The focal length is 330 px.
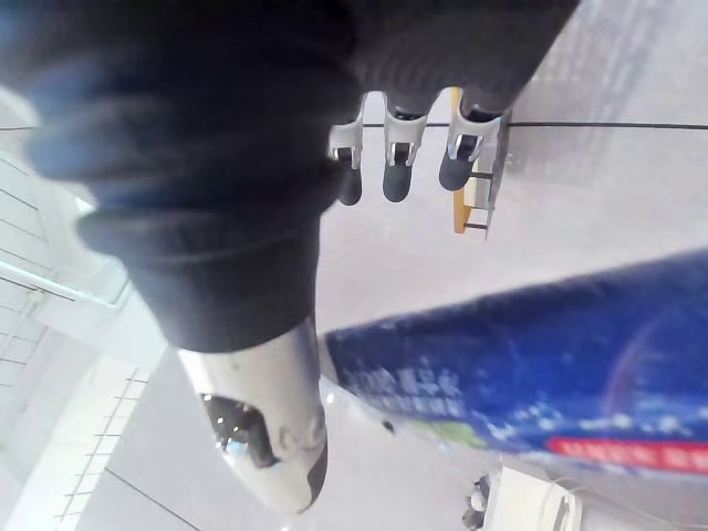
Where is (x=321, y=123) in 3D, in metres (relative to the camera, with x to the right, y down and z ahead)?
(-0.004, -0.028, 0.061)

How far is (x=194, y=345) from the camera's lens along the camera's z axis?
69mm

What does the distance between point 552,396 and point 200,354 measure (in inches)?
2.84

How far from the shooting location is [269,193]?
6.1 cm

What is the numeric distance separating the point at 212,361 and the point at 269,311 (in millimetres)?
16

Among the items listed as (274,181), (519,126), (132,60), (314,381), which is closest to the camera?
(132,60)

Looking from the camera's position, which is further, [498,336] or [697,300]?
[498,336]

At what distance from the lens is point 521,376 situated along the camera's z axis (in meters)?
0.069

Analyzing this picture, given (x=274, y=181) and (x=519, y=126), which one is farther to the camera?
(x=519, y=126)

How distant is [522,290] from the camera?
0.077 m

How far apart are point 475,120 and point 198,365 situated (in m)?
0.121

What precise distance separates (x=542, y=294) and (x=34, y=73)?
9.2 centimetres

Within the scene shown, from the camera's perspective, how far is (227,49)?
4.7cm

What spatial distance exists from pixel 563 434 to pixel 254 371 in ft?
0.211

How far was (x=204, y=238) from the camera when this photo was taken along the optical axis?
5.9 cm

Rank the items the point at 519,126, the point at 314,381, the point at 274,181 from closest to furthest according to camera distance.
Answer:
the point at 274,181, the point at 314,381, the point at 519,126

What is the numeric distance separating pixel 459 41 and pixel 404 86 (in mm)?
29

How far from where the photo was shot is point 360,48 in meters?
0.062

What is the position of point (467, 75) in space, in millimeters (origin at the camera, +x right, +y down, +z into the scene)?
(30, -50, 83)

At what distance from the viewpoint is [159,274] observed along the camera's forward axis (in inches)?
2.46

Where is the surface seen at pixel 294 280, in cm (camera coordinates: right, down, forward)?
(-1.1, 0.1, 7.2)

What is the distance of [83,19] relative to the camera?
3.4 centimetres
